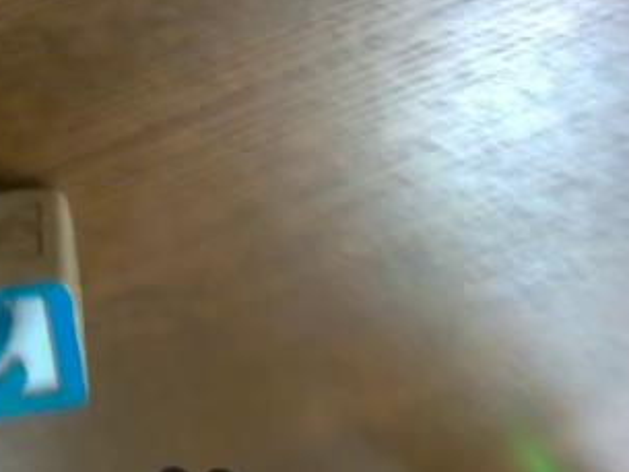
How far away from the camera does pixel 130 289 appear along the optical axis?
0.143 m

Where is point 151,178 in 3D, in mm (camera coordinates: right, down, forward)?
(-32, -11, 129)

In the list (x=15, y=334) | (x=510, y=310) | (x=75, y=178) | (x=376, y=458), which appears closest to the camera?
(x=15, y=334)

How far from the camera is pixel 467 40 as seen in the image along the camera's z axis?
5.36 inches

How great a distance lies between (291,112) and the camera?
0.132 metres

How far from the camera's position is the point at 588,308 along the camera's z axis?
0.196m

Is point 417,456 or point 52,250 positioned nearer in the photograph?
point 52,250

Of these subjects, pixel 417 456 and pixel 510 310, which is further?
pixel 417 456

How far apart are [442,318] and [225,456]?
71 mm

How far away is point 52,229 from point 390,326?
0.094 m

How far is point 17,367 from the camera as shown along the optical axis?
0.350 feet

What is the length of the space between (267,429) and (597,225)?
0.099 m

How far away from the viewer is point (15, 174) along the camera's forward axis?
0.119 metres

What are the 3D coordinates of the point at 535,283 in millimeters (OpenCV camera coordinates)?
(55, 12, 183)

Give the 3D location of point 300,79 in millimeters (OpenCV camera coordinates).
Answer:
(-3, -29, 129)

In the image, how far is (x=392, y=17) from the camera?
0.420 ft

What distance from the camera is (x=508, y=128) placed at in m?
0.152

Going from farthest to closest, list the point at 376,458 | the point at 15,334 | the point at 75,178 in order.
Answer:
the point at 376,458
the point at 75,178
the point at 15,334

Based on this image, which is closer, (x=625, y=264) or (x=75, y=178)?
(x=75, y=178)

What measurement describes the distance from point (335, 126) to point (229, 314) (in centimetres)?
5.0

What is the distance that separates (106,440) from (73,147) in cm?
8.5

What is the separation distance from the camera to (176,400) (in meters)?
0.167

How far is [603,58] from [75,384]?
123 mm
